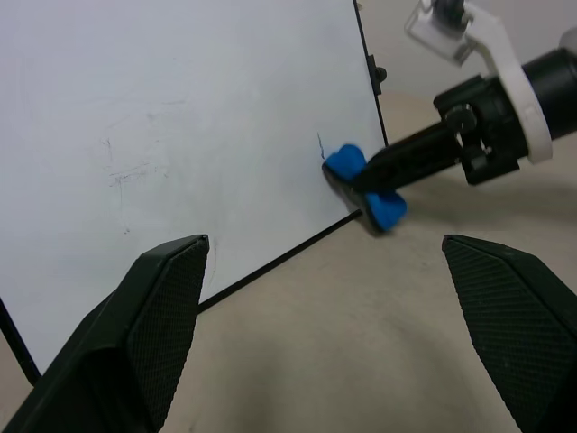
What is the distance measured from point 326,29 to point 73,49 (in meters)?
0.178

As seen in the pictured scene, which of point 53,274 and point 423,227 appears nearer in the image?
point 53,274

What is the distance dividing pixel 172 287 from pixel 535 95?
210 mm

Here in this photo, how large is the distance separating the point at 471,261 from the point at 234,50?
0.603ft

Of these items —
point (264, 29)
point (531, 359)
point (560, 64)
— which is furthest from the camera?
point (264, 29)

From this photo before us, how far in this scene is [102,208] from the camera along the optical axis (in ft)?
0.540

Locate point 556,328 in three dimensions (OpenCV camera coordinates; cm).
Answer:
(4.7, 1.9, 6.1)

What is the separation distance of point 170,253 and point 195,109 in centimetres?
13.6

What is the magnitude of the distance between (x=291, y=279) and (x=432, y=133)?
0.126 meters

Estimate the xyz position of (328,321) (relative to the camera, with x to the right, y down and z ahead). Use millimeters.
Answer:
(22, 56, 191)

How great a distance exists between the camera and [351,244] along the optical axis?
25.0 centimetres

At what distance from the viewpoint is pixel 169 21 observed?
0.186 meters

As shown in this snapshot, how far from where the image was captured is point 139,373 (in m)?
0.062

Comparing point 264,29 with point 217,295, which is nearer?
point 217,295

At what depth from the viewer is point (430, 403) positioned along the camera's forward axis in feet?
0.483

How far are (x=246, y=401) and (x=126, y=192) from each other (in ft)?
0.366

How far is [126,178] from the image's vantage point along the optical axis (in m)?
0.172

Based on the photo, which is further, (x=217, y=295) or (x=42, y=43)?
(x=217, y=295)

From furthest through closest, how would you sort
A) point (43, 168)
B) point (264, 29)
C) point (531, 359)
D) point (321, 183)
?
1. point (321, 183)
2. point (264, 29)
3. point (43, 168)
4. point (531, 359)

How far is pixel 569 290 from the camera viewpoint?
6.7 centimetres

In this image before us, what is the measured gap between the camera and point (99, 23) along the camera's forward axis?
0.539 feet

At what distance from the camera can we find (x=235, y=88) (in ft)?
0.696

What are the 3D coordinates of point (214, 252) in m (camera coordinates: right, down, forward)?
(-0.042, 0.020, 0.202)
